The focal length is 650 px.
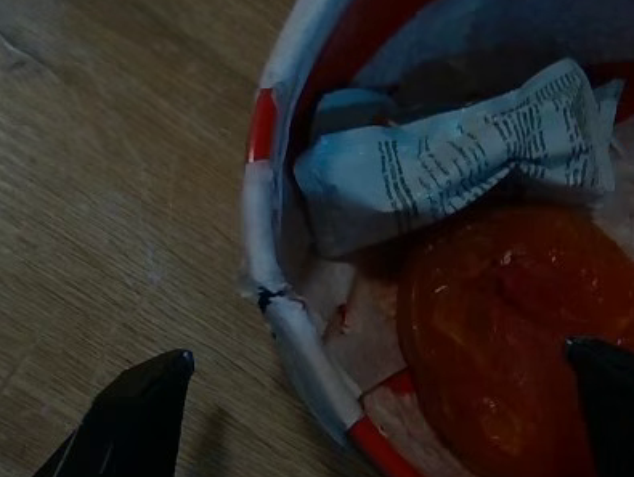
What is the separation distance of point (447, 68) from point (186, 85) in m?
0.071

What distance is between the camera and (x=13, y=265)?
157mm

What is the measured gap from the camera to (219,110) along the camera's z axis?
179 mm

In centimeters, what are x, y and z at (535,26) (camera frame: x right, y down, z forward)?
(5.6, -5.4, 16.6)

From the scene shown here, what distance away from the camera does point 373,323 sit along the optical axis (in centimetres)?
16.6

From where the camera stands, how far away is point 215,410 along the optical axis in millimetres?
162

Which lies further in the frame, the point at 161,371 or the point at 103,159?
the point at 103,159

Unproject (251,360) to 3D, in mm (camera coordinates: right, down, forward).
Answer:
(-17, 31, 167)

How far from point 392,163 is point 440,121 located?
0.018m

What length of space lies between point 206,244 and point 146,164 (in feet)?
0.086

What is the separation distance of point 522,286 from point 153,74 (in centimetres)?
11.1

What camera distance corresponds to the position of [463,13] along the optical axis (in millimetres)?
162

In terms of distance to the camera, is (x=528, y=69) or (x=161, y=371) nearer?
(x=161, y=371)

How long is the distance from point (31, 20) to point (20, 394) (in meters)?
0.096

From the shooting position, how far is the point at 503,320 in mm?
150

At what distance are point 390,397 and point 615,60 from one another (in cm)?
10.5

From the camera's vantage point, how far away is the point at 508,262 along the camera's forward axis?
0.155 m

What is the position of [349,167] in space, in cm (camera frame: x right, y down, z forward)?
(0.7, -1.6, 14.6)

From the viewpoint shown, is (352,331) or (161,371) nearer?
(161,371)

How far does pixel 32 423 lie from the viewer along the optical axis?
0.150 metres

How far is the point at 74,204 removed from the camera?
164 millimetres
